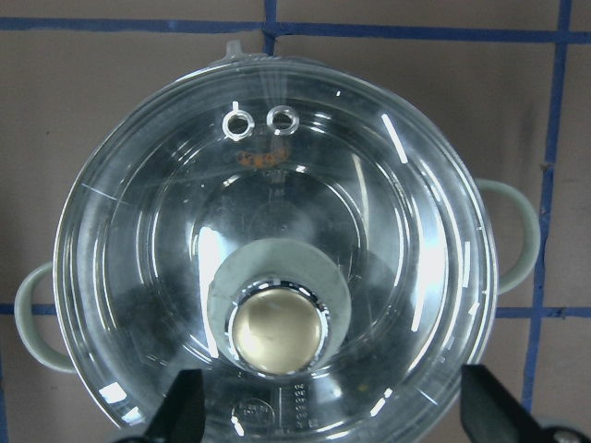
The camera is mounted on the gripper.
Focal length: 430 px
[INFO] width across the knob: 0.037 m
[INFO] the knob camera distance: 0.179 m
